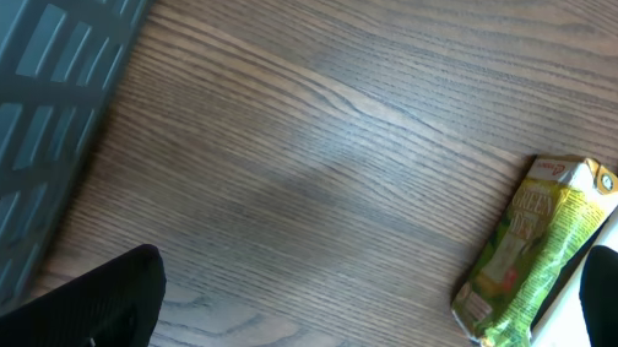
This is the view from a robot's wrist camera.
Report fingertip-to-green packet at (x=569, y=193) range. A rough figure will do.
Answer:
19 centimetres from the fingertips.
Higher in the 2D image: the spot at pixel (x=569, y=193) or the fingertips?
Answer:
In the 2D image, the spot at pixel (x=569, y=193) appears higher than the fingertips.
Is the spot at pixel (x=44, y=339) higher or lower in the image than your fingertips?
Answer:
In the image, the spot at pixel (x=44, y=339) appears lower than the fingertips.
